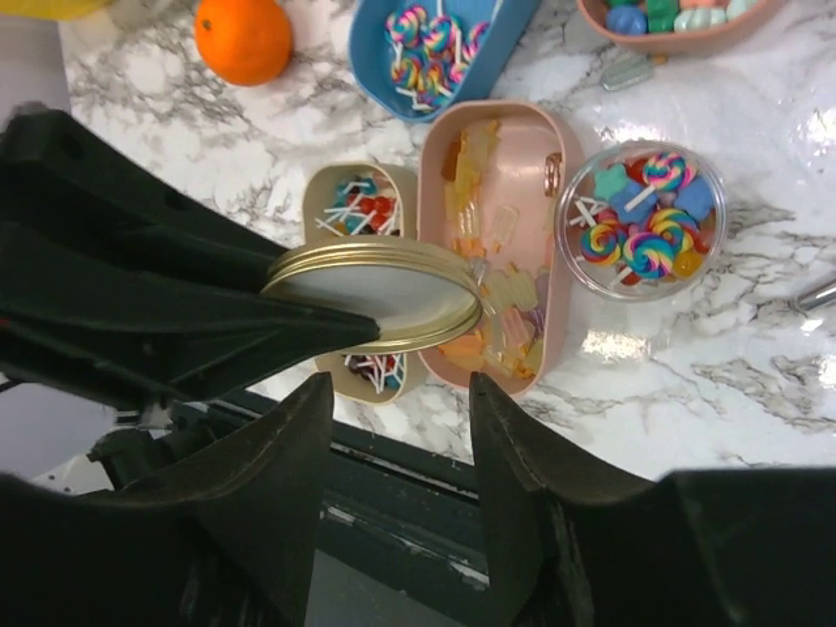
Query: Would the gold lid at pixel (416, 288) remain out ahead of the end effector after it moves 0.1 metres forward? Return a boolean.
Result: false
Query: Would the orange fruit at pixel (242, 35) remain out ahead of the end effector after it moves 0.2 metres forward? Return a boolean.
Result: true
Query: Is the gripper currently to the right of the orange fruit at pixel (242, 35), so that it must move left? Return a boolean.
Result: true
